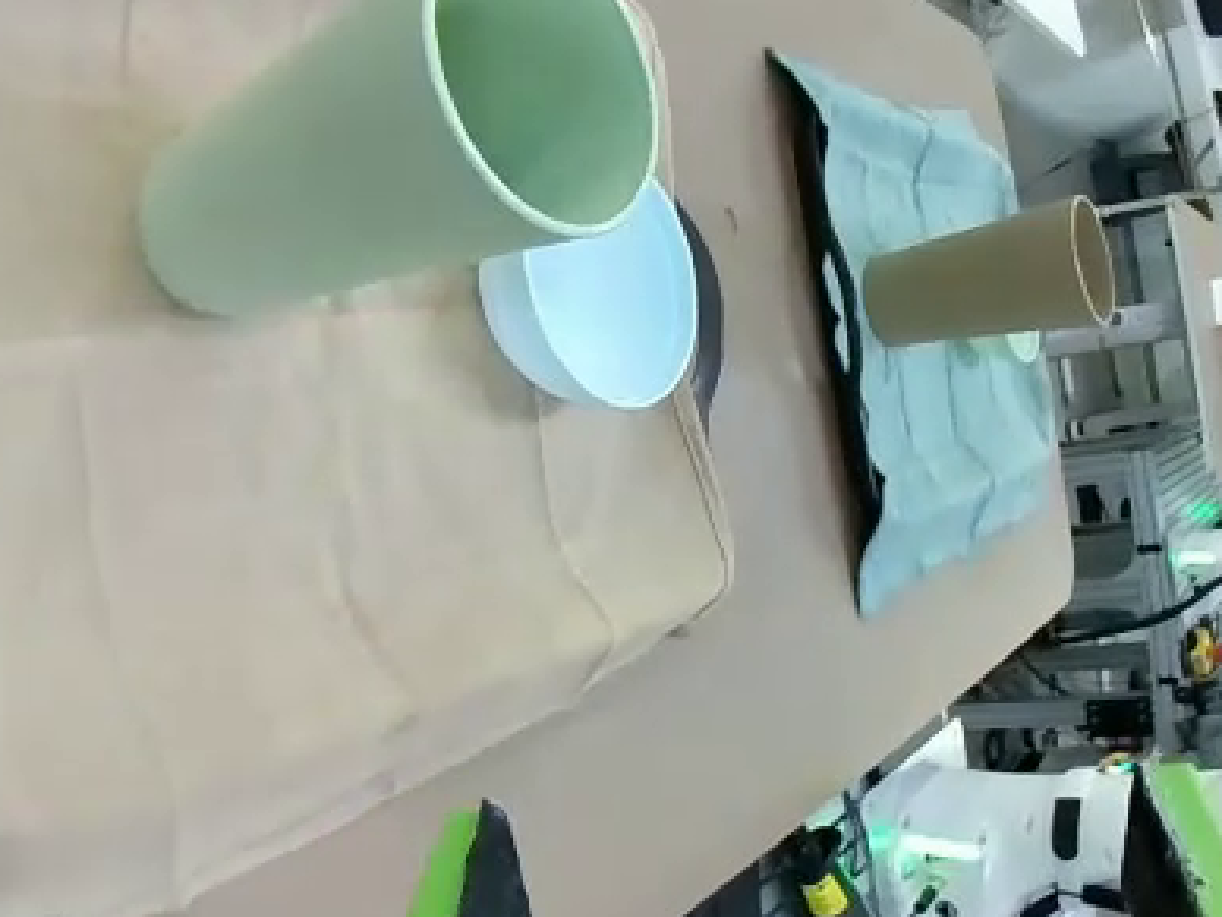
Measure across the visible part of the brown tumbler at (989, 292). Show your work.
Real size: about 7.1 cm
Endpoints: (973, 228), (999, 332)
Size in the image = sqrt((999 - 973)^2 + (332 - 228)^2) = 107 px
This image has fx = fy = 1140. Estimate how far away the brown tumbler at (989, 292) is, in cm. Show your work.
Distance = focal length * real size / size in the image = 1140 * 7.1 / 107 = 75.6 cm
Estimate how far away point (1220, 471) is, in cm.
233.3
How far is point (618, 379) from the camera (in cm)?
45.8
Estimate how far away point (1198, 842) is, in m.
0.11
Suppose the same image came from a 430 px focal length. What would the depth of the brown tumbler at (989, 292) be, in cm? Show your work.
Distance = focal length * real size / size in the image = 430 * 7.1 / 107 = 28.5 cm
